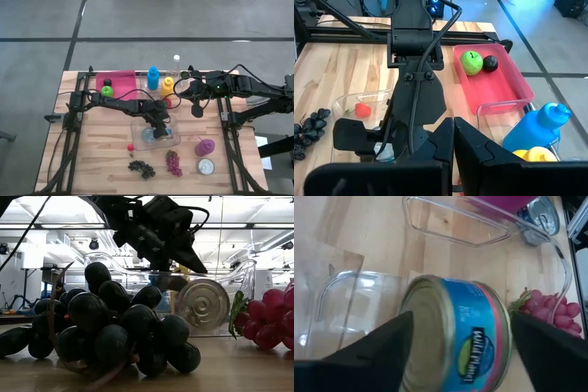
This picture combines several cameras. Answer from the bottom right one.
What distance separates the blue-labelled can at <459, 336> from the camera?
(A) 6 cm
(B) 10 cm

(B)

